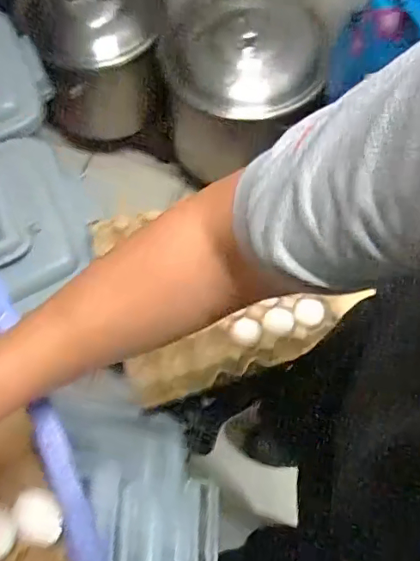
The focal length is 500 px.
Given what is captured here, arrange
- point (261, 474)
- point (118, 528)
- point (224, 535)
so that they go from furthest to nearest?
point (261, 474) → point (224, 535) → point (118, 528)

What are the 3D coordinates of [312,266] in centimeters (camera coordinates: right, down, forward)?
(5.3, -0.7, 26.2)

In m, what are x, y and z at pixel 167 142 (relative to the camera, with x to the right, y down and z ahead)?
(-0.119, -0.382, 1.380)

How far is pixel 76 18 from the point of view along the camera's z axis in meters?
1.167

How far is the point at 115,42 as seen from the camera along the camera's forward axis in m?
1.204

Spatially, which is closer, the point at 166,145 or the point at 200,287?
the point at 200,287

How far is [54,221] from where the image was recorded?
0.902 meters

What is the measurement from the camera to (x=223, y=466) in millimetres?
1220

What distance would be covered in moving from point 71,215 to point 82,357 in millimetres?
624

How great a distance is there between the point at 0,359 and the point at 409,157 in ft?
0.930

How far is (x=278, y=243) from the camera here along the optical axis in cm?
26.5

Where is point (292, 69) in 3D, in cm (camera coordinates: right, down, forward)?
(18.5, -47.5, 112.1)

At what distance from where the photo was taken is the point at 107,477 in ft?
2.223

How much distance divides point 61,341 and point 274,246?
16.8 centimetres

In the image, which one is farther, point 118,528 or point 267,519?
point 267,519

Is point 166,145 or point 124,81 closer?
point 124,81

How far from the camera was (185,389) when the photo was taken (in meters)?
0.694

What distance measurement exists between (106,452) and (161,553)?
0.510 feet

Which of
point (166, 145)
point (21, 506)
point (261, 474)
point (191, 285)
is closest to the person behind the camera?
point (191, 285)

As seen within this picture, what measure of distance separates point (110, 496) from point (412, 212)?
599mm

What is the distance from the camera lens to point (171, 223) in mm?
326

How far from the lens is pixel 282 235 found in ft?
0.860

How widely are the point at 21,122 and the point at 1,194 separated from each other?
0.530 feet
